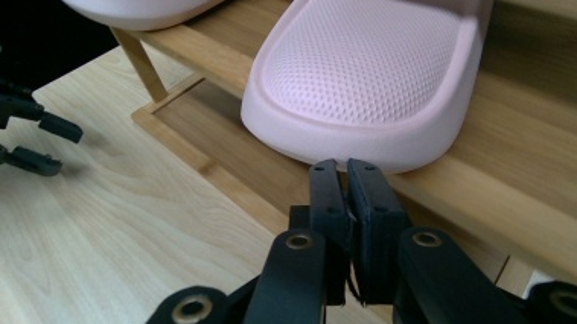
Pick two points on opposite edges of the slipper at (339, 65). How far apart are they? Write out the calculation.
Actual span ≈ 10.1 cm
Edge pixels: (256, 57), (474, 79)
Apparent span = √((474 − 256)² + (79 − 57)²) = 219 px
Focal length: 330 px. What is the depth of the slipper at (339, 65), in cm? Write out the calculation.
Depth = focal length × actual span / apparent span = 330 × 10.1 / 219 = 15.2 cm
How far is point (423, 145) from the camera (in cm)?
12.7
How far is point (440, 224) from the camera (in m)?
0.31
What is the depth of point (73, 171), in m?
0.39
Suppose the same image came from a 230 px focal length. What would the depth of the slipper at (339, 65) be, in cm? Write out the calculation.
Depth = focal length × actual span / apparent span = 230 × 10.1 / 219 = 10.6 cm
